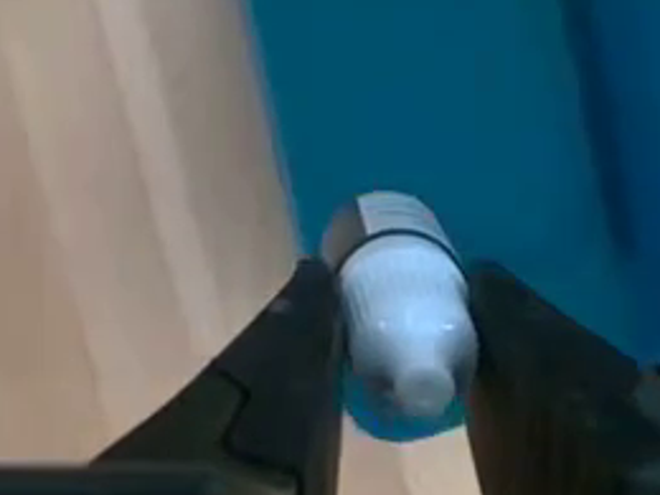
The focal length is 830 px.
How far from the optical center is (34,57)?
25.1cm

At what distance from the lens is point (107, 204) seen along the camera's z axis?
263 millimetres

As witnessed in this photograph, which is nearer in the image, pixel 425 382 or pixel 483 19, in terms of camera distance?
pixel 425 382

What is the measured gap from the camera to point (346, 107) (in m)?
0.273

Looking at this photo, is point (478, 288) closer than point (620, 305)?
Yes

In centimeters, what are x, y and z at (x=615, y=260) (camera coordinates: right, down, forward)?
(10.0, 0.4, 29.1)

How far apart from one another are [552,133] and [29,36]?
0.178m

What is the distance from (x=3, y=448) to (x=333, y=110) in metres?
0.154

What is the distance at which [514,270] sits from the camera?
294mm

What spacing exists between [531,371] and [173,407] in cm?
3.2

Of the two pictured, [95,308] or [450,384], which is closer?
[450,384]

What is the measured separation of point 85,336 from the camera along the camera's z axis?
0.880 ft

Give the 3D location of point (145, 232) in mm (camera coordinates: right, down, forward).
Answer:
(-60, -5, 267)

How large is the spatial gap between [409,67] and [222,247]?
0.287 feet

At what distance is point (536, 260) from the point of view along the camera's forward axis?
0.295 m

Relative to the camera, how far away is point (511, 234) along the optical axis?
0.957ft

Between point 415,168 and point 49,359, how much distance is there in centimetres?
13.6

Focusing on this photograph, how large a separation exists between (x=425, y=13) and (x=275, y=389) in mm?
225

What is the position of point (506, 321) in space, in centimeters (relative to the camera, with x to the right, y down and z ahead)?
(1.8, 0.7, 8.7)

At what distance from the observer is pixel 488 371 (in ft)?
0.291

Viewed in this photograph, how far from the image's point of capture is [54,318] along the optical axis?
265mm
